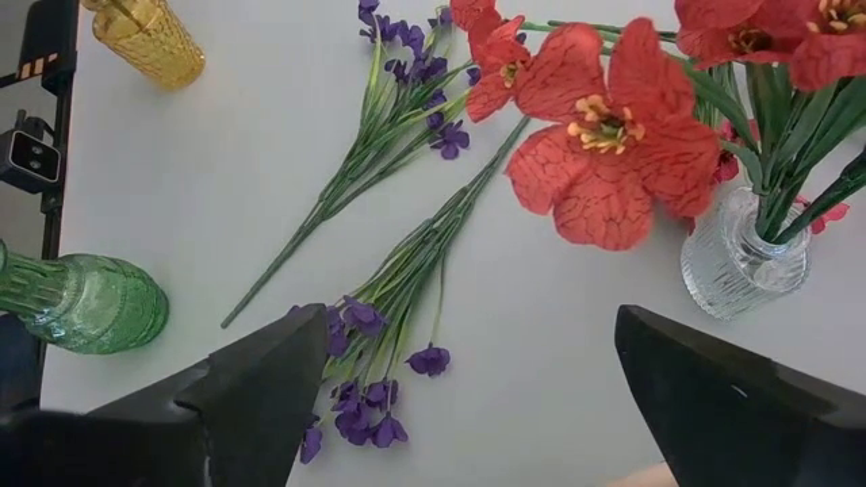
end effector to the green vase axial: 17 centimeters
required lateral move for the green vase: left
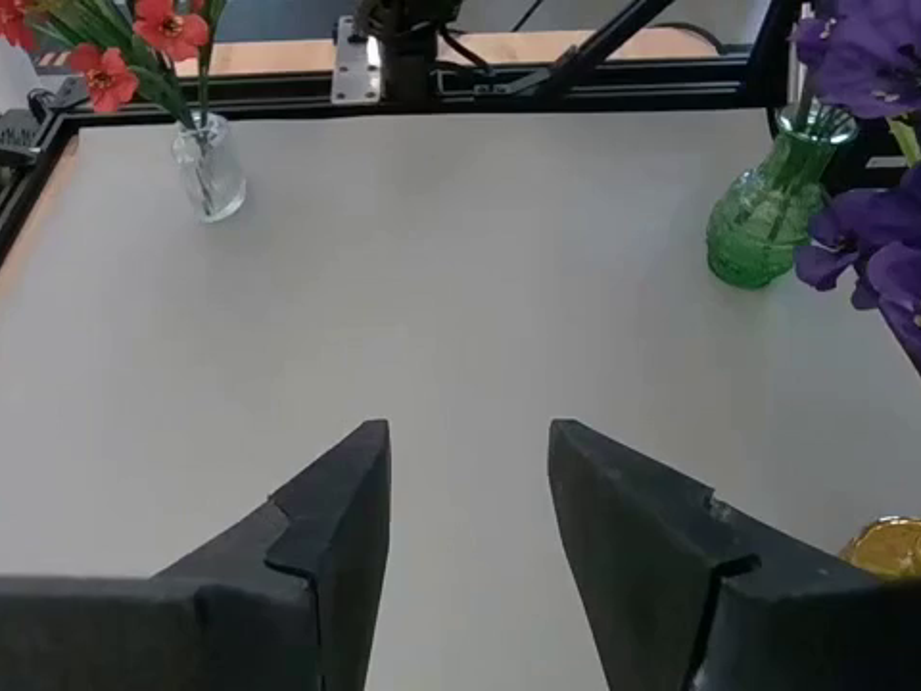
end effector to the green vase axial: 35 centimeters
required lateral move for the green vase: right
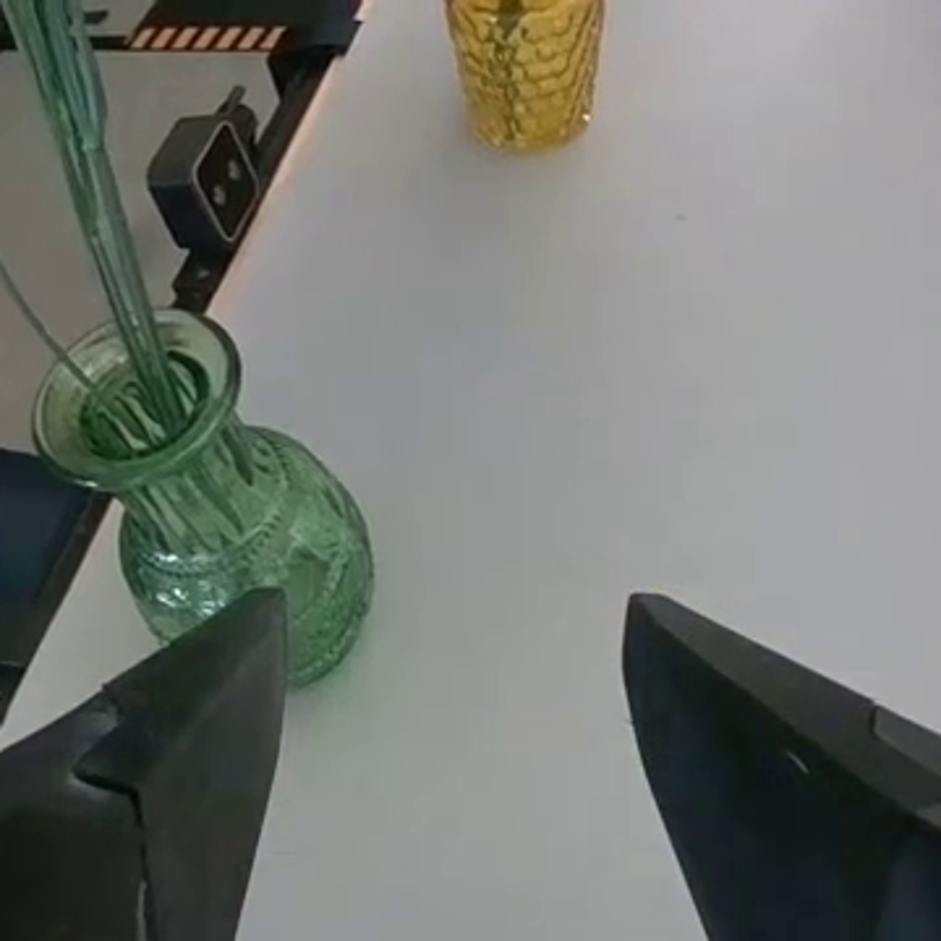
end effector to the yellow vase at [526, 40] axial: 32 centimeters
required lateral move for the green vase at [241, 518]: left
